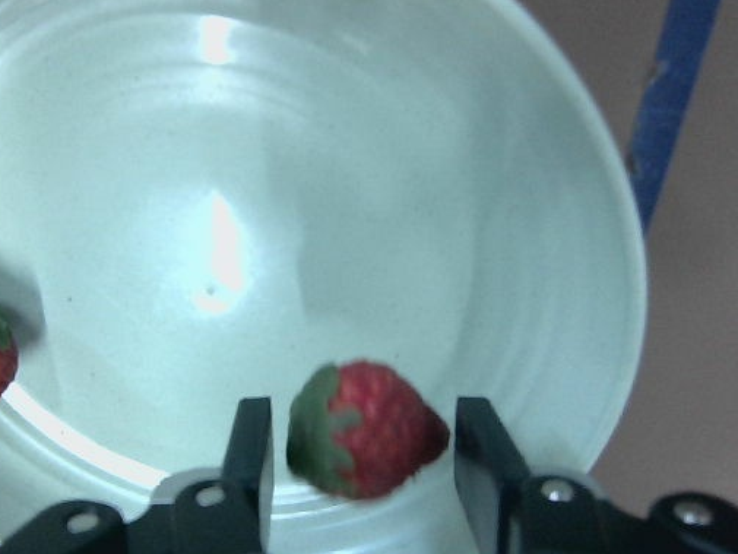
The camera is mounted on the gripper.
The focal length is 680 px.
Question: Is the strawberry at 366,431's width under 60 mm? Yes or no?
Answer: Yes.

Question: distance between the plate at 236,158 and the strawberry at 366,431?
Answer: Approx. 76 mm.

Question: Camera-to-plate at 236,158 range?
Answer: Approx. 171 mm.

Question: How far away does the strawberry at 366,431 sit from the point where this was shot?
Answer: Approx. 135 mm.

